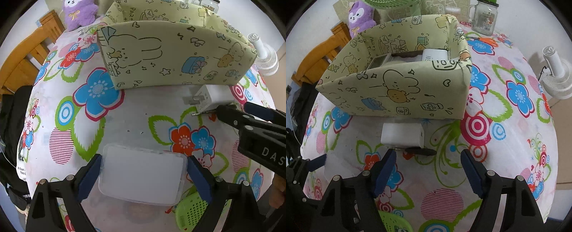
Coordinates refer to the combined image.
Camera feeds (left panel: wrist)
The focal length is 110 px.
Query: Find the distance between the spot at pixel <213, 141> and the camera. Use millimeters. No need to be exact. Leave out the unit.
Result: 128
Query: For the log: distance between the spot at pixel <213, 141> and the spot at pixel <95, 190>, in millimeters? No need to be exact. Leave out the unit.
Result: 171
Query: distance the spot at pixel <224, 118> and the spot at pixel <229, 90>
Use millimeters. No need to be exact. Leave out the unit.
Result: 47
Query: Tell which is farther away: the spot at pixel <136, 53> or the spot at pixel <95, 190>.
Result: spot at pixel <95, 190>
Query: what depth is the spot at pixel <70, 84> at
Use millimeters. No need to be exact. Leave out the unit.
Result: 153
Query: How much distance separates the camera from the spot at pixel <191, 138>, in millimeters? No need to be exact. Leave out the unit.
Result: 130
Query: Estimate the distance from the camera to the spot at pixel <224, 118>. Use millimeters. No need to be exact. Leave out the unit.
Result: 99
